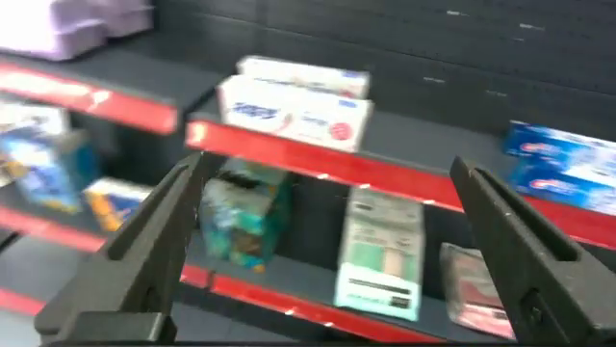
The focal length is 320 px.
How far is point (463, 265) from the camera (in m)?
0.736
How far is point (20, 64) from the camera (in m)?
0.490
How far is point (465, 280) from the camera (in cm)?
70.9
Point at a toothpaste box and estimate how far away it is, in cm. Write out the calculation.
Pixel: (318, 119)
Opposite edges: (287, 136), (297, 87)
Apparent span = √((297 − 287)² + (136 − 87)²) = 50 px
Real span ≈ 6.7 cm
Depth = focal length × real span / apparent span = 320 × 6.7 / 50 = 42.9 cm
